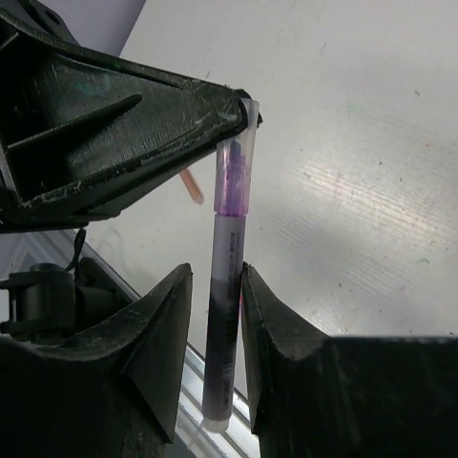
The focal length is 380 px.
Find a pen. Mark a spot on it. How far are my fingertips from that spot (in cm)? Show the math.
Where the fingertips would meet: at (214, 273), depth ≈ 14.9 cm
Pen: at (234, 152), depth ≈ 12.6 cm
Ahead = object depth - fingertip depth = 12.6 - 14.9 = -2.3 cm
Right of the fingertips ≈ 0.7 cm
Down from the fingertips ≈ -4.4 cm
Straight-line distance = √(ahead² + right² + down²) = √((-2.3)² + 0.7² + (-4.4)²) = 5.0 cm
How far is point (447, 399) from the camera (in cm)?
3.1
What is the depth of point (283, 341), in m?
0.07
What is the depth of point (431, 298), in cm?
32.3
